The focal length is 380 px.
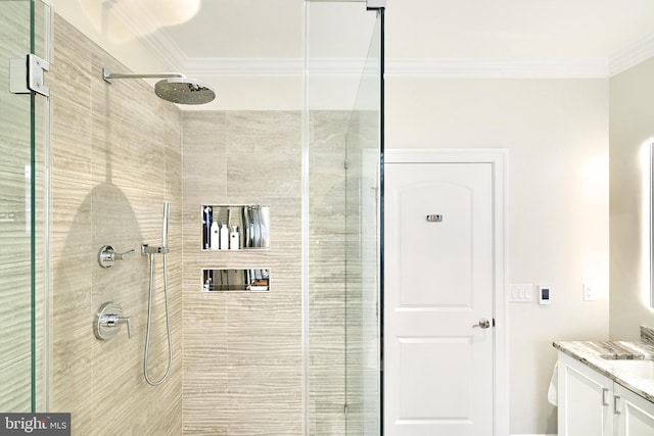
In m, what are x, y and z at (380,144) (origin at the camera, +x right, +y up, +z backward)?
(0.13, 0.18, -0.95)

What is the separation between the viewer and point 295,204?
2.38 meters

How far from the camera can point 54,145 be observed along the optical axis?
1.28 meters

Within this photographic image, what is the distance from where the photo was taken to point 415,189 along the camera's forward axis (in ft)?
8.14

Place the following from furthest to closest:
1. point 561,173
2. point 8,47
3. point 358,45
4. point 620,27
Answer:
point 561,173
point 620,27
point 358,45
point 8,47

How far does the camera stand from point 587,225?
8.11 feet

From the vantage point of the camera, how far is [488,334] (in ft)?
8.05

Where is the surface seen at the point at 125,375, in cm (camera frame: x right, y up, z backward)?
(-91, -71, -172)

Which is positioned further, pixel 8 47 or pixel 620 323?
pixel 620 323

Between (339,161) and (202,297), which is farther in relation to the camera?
(202,297)

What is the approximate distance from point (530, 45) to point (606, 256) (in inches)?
56.3

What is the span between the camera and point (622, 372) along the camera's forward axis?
5.78ft

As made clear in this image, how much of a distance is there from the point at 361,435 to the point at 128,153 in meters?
1.50

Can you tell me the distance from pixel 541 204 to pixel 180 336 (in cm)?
242

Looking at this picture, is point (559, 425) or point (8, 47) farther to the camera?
point (559, 425)

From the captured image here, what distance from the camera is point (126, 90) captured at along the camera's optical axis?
1685 millimetres

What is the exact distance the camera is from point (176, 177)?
2.24m

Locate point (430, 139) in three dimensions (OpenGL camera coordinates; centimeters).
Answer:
(67, 51, -247)

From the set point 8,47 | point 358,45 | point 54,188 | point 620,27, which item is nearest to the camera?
point 8,47

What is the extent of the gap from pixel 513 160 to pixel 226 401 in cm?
238

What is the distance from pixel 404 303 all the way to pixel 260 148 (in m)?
1.35

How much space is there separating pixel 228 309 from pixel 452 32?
2070mm

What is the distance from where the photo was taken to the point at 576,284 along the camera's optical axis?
2469 mm
